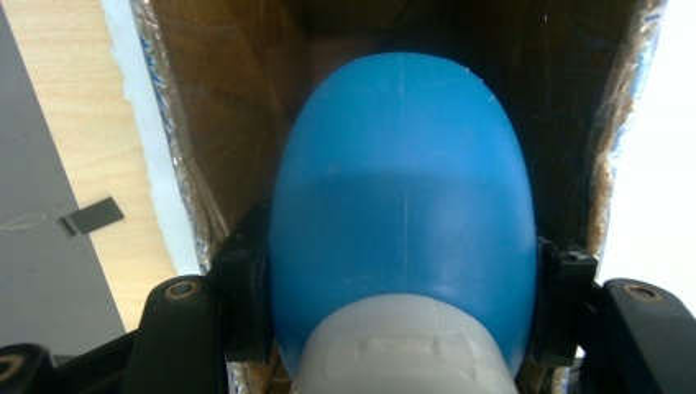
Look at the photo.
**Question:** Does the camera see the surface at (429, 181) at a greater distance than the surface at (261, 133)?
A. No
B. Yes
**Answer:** A

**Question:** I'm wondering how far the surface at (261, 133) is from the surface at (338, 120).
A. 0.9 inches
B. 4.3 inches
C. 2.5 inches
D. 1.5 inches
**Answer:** C

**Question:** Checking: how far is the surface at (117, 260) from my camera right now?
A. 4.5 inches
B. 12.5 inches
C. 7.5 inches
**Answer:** B

